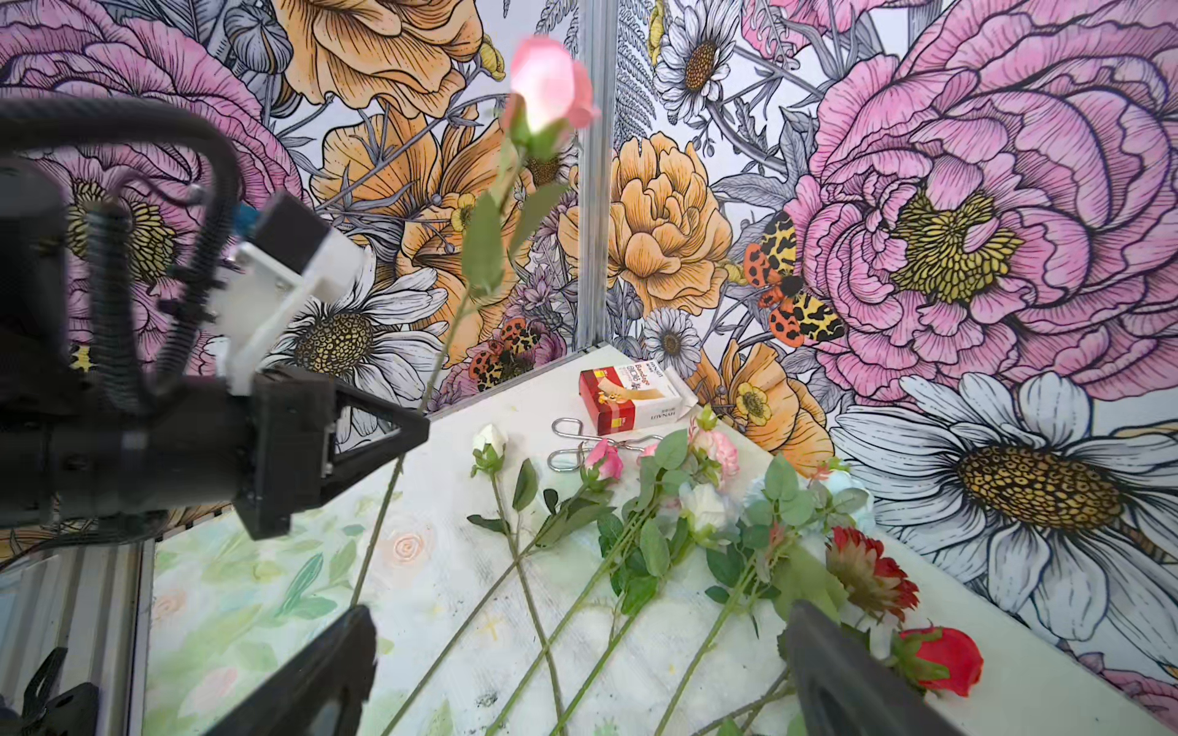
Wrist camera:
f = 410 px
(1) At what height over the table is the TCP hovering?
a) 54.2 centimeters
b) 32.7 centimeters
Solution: b
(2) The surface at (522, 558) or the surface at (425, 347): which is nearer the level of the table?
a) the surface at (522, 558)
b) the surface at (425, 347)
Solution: a
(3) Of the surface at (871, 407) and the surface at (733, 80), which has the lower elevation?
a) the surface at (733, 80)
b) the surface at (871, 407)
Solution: b
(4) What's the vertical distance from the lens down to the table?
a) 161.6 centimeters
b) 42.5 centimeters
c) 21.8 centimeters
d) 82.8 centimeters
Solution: b
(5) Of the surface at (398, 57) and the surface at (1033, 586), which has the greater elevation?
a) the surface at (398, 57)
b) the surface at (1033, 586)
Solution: a
